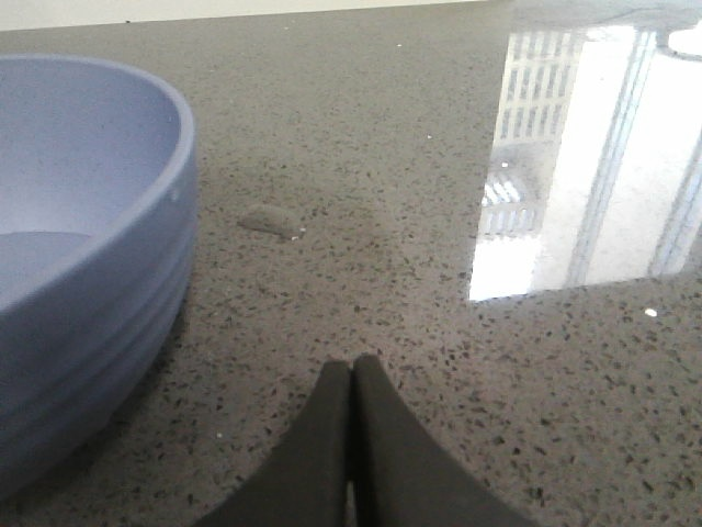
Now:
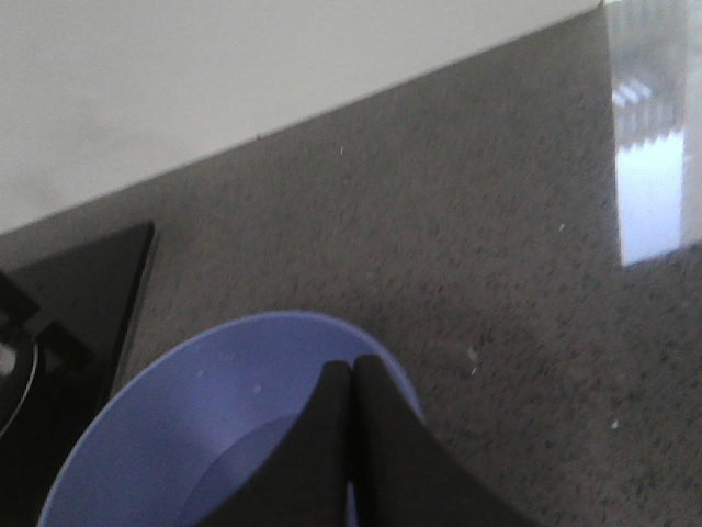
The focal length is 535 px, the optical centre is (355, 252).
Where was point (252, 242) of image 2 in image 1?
hidden
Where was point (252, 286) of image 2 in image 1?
hidden
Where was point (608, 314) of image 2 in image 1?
[456, 207]
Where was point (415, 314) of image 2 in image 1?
[245, 182]
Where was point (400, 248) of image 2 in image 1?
[251, 128]
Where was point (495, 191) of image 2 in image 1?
[370, 101]
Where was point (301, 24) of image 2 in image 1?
out of view
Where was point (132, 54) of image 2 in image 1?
out of view
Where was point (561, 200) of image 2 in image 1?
[434, 117]
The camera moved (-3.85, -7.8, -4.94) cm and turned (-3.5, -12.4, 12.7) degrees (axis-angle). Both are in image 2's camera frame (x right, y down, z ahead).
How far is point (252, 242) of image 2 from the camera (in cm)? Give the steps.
Match in image 1: hidden, so can't triangulate
Depth by eye ≈ 41.9 cm
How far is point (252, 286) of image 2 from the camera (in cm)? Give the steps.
Match in image 1: hidden, so can't triangulate
Depth by eye ≈ 37.9 cm
